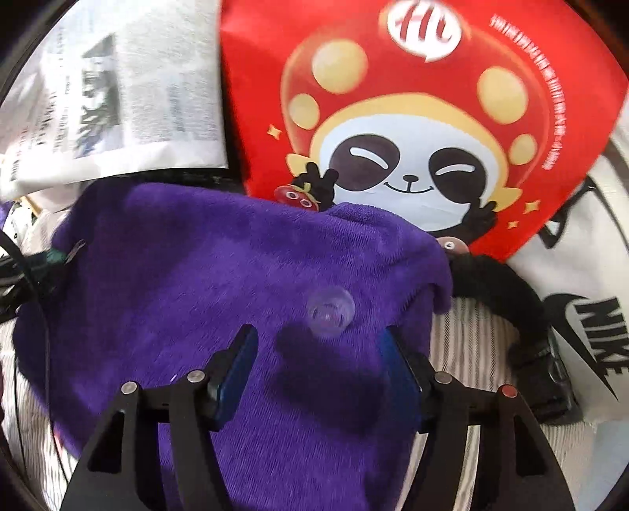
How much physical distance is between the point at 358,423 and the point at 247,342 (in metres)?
0.081

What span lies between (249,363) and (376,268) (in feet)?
0.299

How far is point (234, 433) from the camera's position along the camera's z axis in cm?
10.9

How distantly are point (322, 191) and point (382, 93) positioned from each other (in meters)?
0.073

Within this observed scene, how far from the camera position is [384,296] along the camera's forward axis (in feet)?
0.482

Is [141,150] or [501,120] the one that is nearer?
[501,120]

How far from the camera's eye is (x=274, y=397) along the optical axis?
12.3 centimetres

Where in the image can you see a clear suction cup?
(330, 311)

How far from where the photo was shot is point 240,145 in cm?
13.4

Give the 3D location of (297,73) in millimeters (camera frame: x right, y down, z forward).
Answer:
(-11, -96, 91)

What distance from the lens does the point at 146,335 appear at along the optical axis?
132 millimetres

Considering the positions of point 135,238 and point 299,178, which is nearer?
point 299,178

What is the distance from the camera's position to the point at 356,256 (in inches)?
5.80

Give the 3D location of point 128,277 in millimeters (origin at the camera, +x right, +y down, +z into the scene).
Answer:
(-154, 8, 151)

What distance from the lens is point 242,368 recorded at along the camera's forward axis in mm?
89

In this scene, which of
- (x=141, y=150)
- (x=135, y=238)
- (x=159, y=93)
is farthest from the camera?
(x=135, y=238)

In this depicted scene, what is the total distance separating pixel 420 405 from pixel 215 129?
0.168 meters

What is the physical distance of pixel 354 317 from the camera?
0.488 feet
